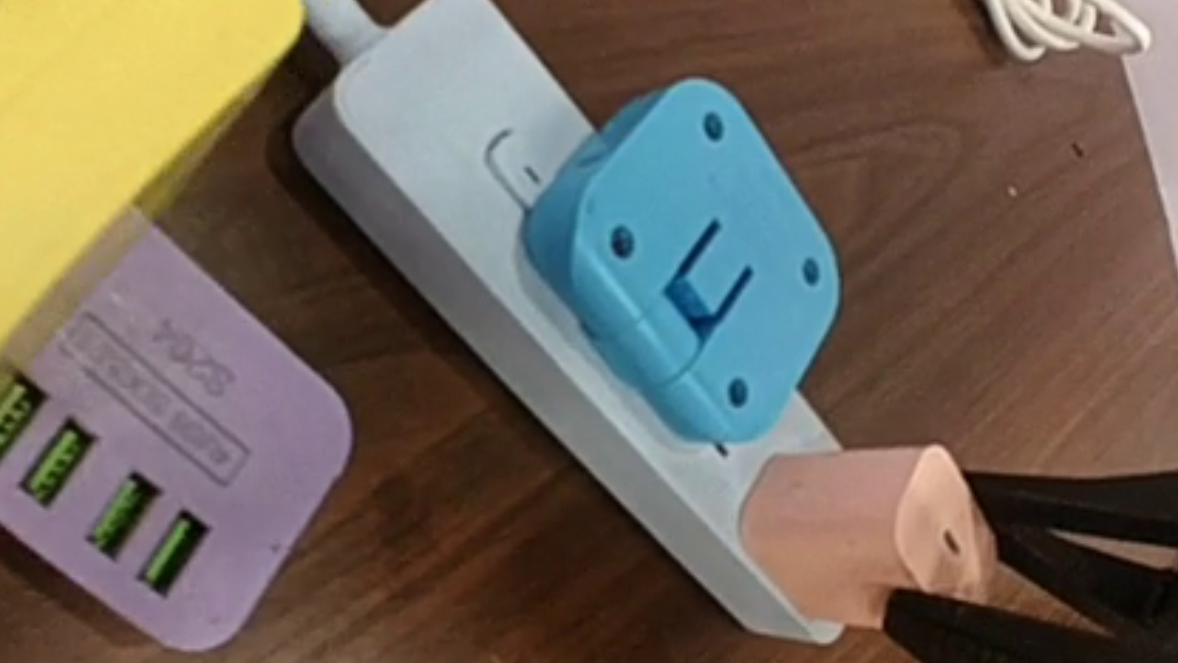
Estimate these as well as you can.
### In a y-up frame laid over the photo, is the y component of the offset vector from the pink plug @ (845, 528) toward the white power strip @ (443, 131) negative or positive?
positive

### If a cord tied at the lens exactly reached the pink plug @ (845, 528), would it be too short for the yellow cube socket?
no

### If a scanner read the photo column by column starting from the right, which would it reach first: the pink plug @ (845, 528) or the yellow cube socket?
the pink plug

### Would shifting the light blue plug @ (675, 236) a little to the right in the picture bring it closer to the white power strip there?
no

### Could the gripper sweep through the whole right half of the photo and hit the yellow cube socket?
no

### For someone being photographed and looking back at this camera, is the pink plug @ (845, 528) on their right or left?
left

